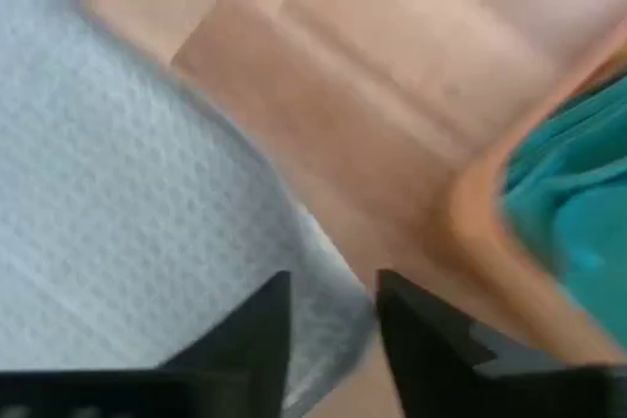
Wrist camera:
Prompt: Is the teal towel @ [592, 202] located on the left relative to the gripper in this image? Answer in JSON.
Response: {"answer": false}

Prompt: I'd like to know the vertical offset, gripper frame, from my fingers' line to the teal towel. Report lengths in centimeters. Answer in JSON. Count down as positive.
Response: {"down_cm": -2.1}

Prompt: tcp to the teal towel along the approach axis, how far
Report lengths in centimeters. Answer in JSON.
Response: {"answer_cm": 1.2}

